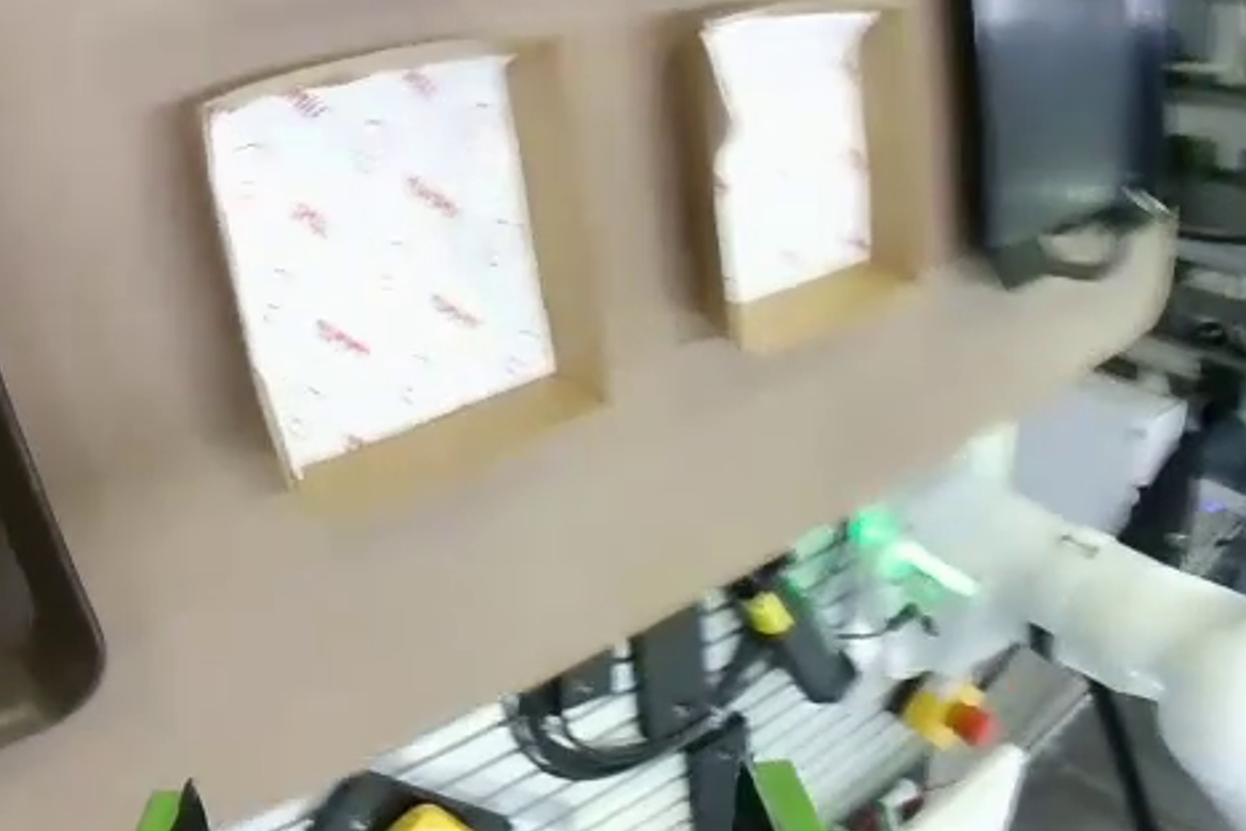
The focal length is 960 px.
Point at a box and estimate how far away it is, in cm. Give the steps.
Pixel: (400, 206)
Opposite edges: (369, 54), (453, 474)
Apparent span = √((453 − 369)² + (474 − 54)²) = 428 px
Real span ≈ 15.4 cm
Depth = focal length × real span ÷ apparent span = 960 × 15.4 ÷ 428 = 34.5 cm
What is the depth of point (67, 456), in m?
0.302
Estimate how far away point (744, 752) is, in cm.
78.6
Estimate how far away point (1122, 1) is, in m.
0.514
